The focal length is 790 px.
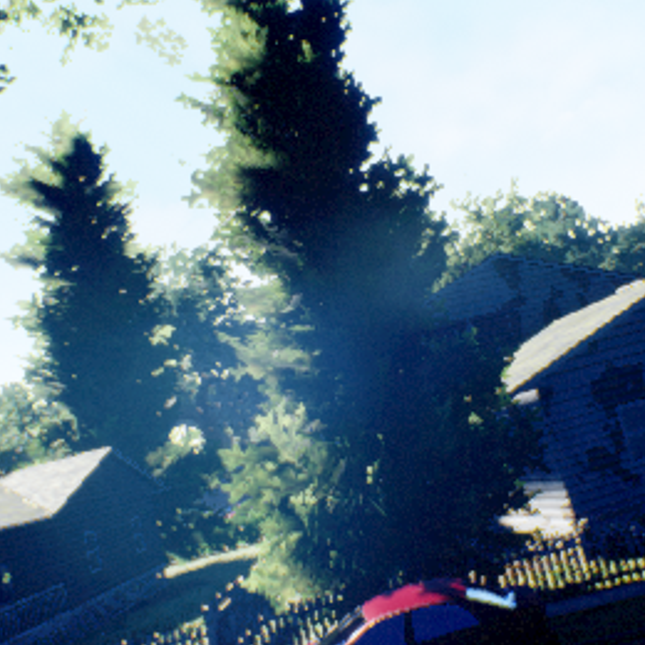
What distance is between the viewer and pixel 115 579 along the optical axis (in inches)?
1299

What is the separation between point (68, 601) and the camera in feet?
94.8

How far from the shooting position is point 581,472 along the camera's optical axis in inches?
792

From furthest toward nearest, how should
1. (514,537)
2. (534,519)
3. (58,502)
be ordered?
(58,502) → (534,519) → (514,537)

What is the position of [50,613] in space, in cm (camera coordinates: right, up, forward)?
(-921, -994, 2752)

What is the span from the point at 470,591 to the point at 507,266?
2120 centimetres

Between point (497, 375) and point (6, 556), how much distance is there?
21.3m

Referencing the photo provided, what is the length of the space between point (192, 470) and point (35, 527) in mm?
12504

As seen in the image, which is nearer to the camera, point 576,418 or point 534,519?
point 576,418

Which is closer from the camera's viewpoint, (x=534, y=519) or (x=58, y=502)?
(x=534, y=519)

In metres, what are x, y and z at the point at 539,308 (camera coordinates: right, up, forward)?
(8.86, 0.54, 32.00)

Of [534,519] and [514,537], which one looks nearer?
[514,537]

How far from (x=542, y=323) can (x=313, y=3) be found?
17824mm

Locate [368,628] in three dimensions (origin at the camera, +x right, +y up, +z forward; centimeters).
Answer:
(73, -474, 1235)

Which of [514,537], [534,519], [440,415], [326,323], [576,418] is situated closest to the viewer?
[440,415]

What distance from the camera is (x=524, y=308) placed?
31861 mm

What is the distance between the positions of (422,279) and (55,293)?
31872 millimetres

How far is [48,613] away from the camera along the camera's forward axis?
28918 mm

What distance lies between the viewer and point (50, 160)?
143 ft

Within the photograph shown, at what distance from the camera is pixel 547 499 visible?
823 inches

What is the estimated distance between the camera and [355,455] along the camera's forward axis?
16.5 m

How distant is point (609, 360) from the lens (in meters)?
20.9

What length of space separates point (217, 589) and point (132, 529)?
5823 mm
